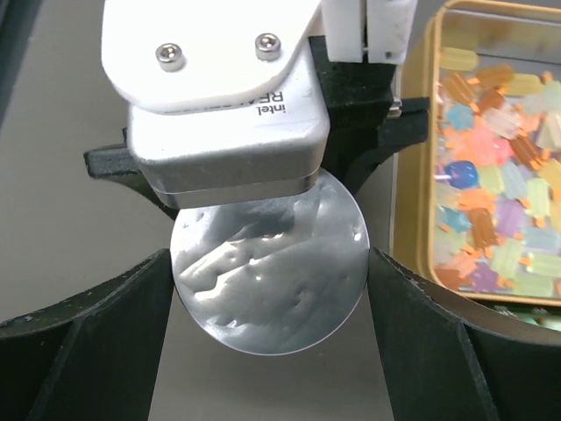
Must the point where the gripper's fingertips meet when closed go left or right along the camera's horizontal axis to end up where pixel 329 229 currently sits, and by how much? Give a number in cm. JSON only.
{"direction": "right", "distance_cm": 2.4}

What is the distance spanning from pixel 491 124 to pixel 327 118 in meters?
0.236

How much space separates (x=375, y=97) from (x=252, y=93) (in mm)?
26

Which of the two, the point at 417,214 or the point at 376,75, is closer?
the point at 376,75

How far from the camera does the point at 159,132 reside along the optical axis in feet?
0.219

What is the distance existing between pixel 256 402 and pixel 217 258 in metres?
0.139

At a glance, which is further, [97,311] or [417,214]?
[417,214]

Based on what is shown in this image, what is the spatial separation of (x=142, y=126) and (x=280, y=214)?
0.272ft

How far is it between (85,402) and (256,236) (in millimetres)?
79

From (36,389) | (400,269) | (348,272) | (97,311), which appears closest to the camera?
(36,389)

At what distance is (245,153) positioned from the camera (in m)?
0.067

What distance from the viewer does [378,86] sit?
0.236 ft

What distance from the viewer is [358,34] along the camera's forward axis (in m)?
0.065

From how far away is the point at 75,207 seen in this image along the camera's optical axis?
0.236 metres

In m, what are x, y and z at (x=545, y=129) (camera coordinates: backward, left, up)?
(-0.253, -0.198, 0.063)

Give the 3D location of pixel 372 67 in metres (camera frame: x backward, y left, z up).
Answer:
(-0.070, -0.019, 0.030)

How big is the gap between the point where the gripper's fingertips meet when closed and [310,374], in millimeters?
123

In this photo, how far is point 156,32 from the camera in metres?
0.068

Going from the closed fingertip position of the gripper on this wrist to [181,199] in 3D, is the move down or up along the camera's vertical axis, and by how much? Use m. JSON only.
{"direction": "up", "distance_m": 0.023}

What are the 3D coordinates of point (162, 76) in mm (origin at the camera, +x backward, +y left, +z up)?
(-66, 23, 26)

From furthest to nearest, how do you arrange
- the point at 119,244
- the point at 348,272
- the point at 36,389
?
1. the point at 119,244
2. the point at 348,272
3. the point at 36,389

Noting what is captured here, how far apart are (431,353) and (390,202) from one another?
169mm

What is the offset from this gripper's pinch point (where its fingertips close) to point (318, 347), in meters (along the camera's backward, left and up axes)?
(-0.085, -0.030, -0.072)

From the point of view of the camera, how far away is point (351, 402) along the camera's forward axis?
231mm

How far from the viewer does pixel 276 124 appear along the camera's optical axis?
6.6 centimetres

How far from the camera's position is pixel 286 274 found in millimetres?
139

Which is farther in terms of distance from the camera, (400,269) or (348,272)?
(348,272)
